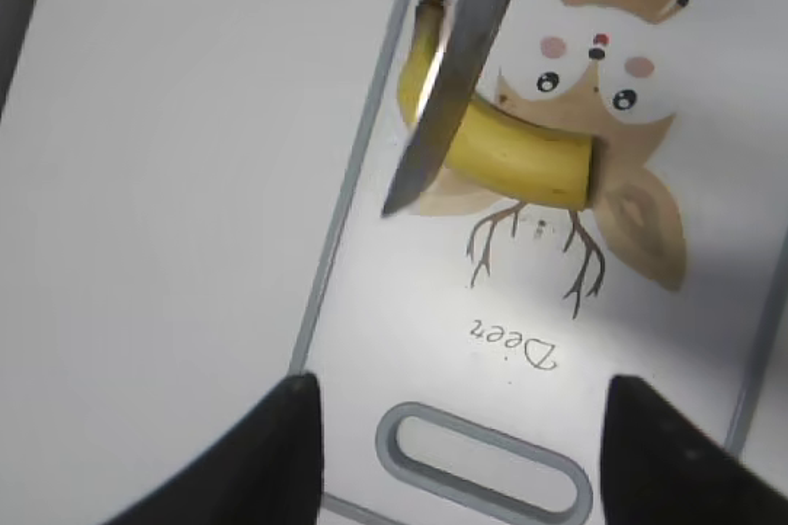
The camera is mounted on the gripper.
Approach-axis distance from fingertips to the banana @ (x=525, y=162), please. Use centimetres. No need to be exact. Roughly 20 cm ahead of the tips.
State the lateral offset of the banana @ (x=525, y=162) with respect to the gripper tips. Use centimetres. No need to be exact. 3 cm right.
